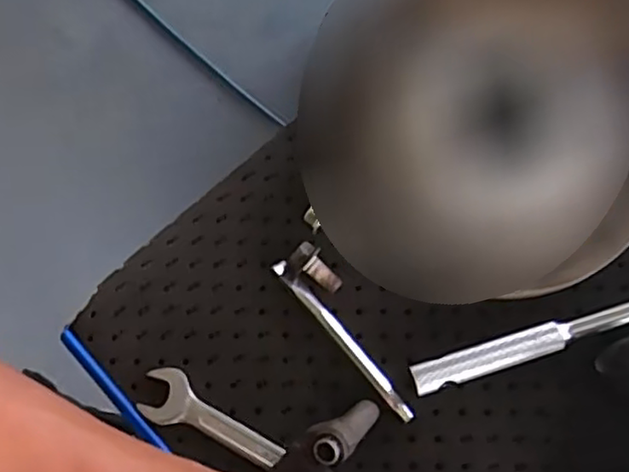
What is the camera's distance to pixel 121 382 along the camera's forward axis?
42.5 centimetres

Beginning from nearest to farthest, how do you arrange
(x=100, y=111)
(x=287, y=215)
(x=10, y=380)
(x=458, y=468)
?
(x=10, y=380), (x=458, y=468), (x=287, y=215), (x=100, y=111)

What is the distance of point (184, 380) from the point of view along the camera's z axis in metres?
0.421

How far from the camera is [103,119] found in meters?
1.895

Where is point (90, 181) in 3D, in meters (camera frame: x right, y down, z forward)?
(-0.665, -0.161, 1.979)

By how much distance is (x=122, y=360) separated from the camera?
429mm

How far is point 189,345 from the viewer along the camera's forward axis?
43.2 centimetres

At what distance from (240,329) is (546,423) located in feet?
0.661

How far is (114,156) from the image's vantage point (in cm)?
193.0

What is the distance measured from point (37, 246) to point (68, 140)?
1.164 ft

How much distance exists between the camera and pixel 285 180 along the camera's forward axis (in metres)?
0.468

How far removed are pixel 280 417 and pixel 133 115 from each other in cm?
159.9

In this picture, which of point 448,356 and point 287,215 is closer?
point 448,356

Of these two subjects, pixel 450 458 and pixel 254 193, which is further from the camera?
pixel 254 193

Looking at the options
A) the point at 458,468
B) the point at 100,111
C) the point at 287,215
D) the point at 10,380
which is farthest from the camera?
the point at 100,111

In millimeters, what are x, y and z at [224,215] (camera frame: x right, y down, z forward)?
(-62, -14, 460)

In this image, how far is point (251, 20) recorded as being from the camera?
178.3 cm

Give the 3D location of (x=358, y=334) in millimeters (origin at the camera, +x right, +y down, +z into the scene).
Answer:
(29, 64, 434)

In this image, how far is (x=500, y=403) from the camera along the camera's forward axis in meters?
0.419

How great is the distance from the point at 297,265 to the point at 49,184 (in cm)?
177.2

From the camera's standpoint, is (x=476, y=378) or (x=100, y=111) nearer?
(x=476, y=378)

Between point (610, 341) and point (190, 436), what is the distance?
270 mm

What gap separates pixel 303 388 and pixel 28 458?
168mm
